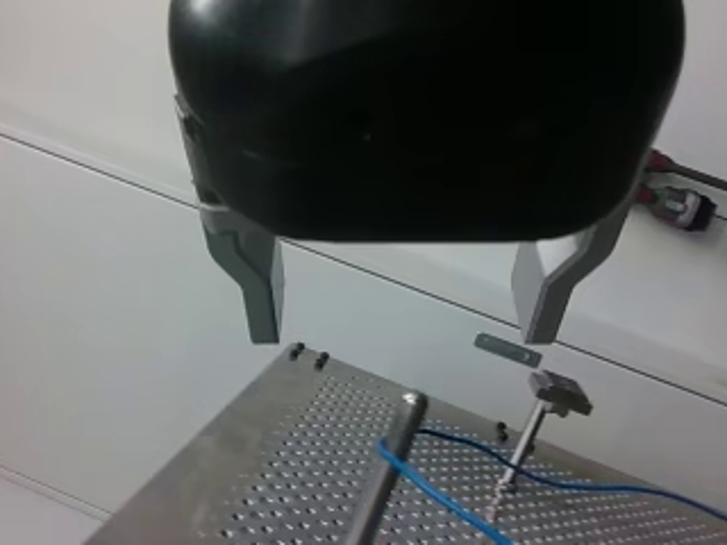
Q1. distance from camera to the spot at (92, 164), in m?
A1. ~1.268 m

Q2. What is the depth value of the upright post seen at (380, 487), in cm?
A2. ~29.0 cm

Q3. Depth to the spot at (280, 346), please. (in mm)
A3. ~1259 mm

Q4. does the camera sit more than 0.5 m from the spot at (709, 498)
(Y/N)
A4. Y

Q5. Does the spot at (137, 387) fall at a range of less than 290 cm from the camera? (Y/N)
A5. Y

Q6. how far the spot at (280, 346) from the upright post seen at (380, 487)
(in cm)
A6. ~98.3 cm

